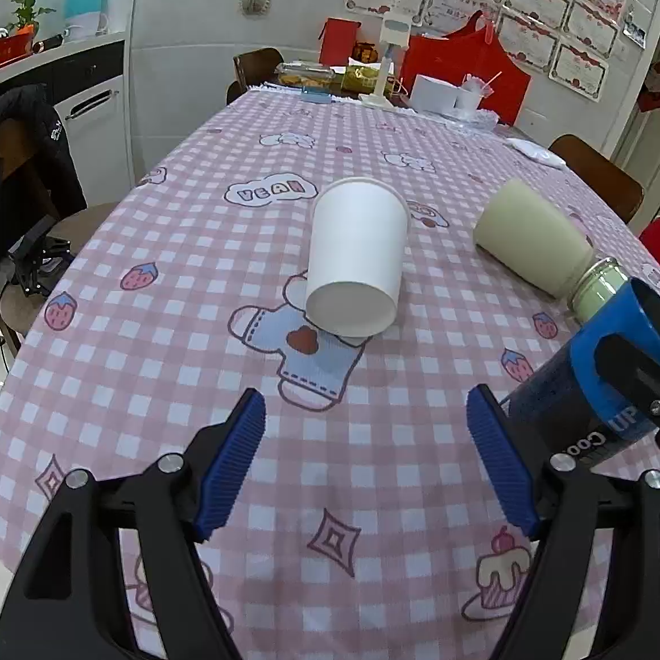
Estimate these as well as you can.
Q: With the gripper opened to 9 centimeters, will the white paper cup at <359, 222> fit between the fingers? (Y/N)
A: Y.
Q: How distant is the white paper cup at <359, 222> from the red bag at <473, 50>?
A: 102.4 centimeters
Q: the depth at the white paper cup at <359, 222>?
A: Estimated at 20.8 centimeters.
